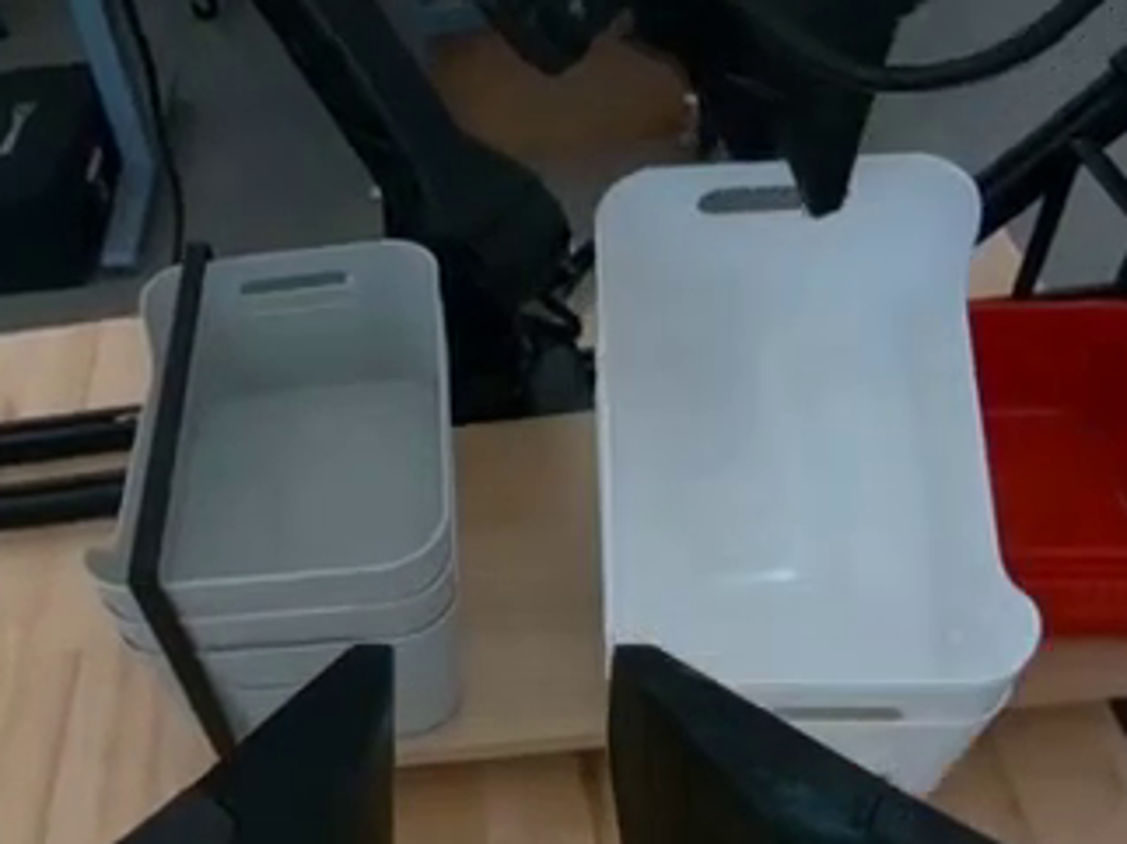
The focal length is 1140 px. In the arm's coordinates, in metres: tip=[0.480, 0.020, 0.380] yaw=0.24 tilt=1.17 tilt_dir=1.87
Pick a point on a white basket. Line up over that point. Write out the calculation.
White basket: at (796, 393)
Where the gripper would land: below the image
Error right in the image ~ 0.112 m
Error up in the image ~ 0.292 m
Image right, in the arm's axes = (cos(yaw), sin(yaw)) = (cos(0.24), sin(0.24)) = (0.971, 0.238)
Image up, in the arm's axes = (-sin(yaw), cos(yaw)) = (-0.238, 0.971)
Move = error right * image right + error up * image up = 0.112 * (0.971, 0.238) + 0.292 * (-0.238, 0.971) = (0.039, 0.310) m
New position = tip + move = (0.480, 0.020) + (0.039, 0.310) = (0.519, 0.330) m
Length of the move = sqrt(0.039**2 + 0.310**2) = 0.312 m
Already lined up (within 0.02 m)? 0.312 >= 0.02, so no
